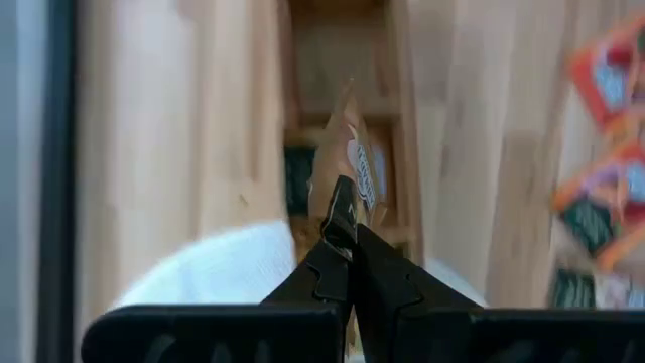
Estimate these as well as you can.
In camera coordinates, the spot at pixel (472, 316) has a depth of 3.8 cm.
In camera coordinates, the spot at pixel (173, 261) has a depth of 25.4 cm.
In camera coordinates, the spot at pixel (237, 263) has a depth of 25.1 cm.
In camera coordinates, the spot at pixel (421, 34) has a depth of 23.7 cm.
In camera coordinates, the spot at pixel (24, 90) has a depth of 24.6 cm.
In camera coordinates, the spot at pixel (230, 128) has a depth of 24.8 cm.
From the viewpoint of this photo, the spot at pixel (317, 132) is 18.9 cm away.
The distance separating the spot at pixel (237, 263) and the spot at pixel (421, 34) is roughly 22.0 cm.
